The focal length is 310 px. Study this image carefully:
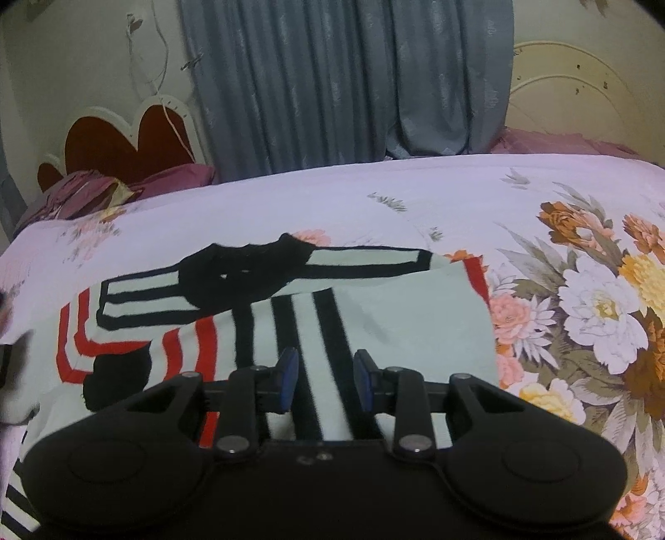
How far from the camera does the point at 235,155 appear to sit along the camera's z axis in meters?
1.390

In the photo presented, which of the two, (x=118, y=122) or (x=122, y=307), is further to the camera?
(x=118, y=122)

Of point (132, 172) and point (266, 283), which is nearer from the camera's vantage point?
point (266, 283)

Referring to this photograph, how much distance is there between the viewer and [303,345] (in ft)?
0.773

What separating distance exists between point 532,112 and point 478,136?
407mm

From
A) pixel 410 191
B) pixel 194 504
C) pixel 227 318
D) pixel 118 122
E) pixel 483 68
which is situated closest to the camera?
pixel 194 504

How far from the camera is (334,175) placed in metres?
0.449

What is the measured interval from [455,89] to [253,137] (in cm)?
96.3

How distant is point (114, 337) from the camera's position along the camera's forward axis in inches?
10.24

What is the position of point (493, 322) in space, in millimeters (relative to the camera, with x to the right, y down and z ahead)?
(134, 30, 229)

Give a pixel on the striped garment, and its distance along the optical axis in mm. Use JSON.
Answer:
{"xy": [291, 316], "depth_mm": 256}

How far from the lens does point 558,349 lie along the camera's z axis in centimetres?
19.6

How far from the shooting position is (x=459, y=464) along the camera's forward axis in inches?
1.89

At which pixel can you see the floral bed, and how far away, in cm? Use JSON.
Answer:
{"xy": [457, 195], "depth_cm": 37.0}

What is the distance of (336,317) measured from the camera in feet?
0.816

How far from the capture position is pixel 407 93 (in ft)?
3.624

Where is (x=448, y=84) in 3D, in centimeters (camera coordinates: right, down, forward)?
(50.3, -86.2, 104.6)

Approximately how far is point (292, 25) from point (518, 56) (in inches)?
41.57

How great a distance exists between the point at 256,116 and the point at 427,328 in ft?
4.600
